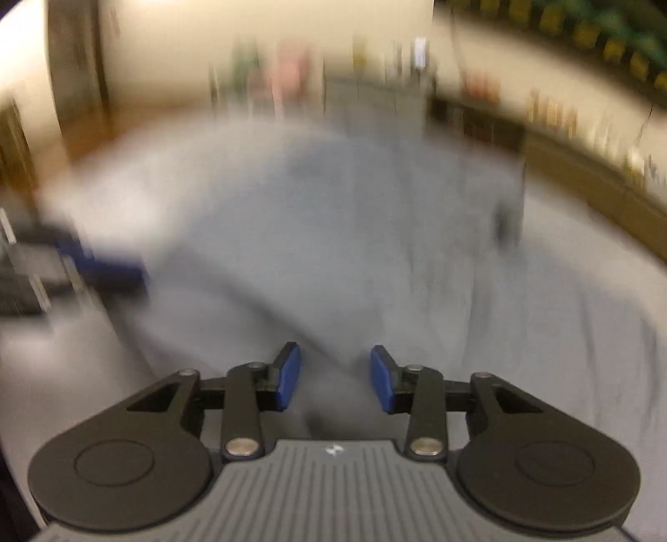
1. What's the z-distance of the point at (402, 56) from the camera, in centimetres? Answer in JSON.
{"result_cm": 152.8}
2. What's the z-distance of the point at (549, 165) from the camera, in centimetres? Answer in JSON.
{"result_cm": 115.3}
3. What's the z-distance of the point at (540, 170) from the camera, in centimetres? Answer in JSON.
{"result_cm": 119.9}
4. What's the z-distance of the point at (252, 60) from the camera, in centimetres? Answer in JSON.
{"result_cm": 201.4}
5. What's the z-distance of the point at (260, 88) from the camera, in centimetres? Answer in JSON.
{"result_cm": 190.7}
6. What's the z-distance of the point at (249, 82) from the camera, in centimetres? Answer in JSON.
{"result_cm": 207.1}
